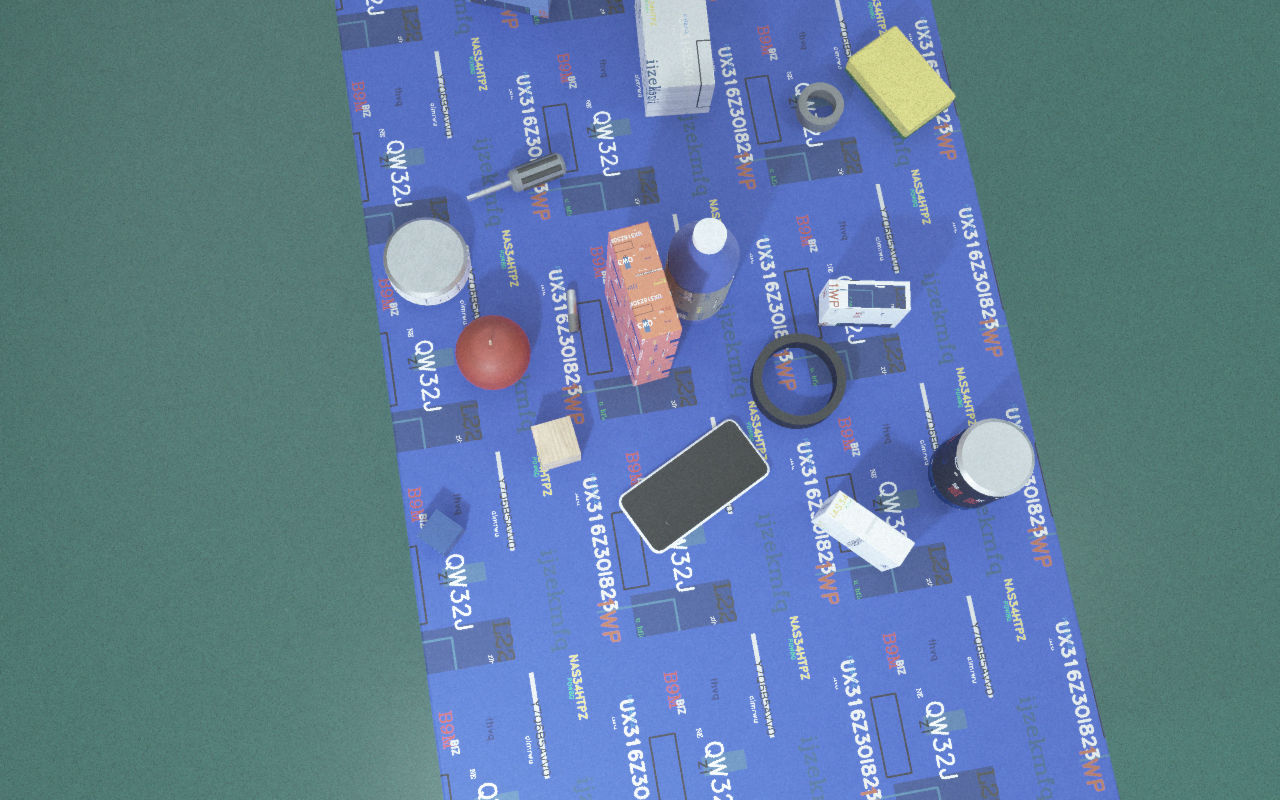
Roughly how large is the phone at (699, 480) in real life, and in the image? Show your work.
True size ≈ 14.5 cm
Opposite edges: (635, 528), (751, 443)
Size in the image = √((751 - 635)² + (528 - 443)²) = 144 px
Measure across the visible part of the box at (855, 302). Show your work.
True size ≈ 9.1 cm
Opposite edges: (817, 302), (910, 304)
Size in the image = √((910 - 817)² + (304 - 302)²) = 93 px
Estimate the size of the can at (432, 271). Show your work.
True size ≈ 8.9 cm
Opposite edges: (408, 222), (447, 300)
Size in the image = √((447 - 408)² + (300 - 222)²) = 87 px
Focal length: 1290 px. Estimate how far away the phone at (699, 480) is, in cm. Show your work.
Distance = focal length × true size / size in the image = 1290 × 14.5 / 144 = 129.9 cm
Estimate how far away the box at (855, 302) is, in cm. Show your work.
Distance = focal length × true size / size in the image = 1290 × 9.1 / 93 = 126.2 cm
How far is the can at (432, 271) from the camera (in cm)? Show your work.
Distance = focal length × true size / size in the image = 1290 × 8.9 / 87 = 132.0 cm
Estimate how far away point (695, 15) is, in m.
1.320
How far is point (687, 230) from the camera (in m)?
1.190
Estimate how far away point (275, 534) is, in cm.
215.0
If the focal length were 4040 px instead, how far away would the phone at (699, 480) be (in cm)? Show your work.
Distance = focal length × true size / size in the image = 4040 × 14.5 / 144 = 406.8 cm
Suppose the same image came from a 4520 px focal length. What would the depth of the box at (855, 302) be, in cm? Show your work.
Distance = focal length × true size / size in the image = 4520 × 9.1 / 93 = 442.3 cm
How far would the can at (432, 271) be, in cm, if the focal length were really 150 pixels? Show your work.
Distance = focal length × true size / size in the image = 150 × 8.9 / 87 = 15.3 cm
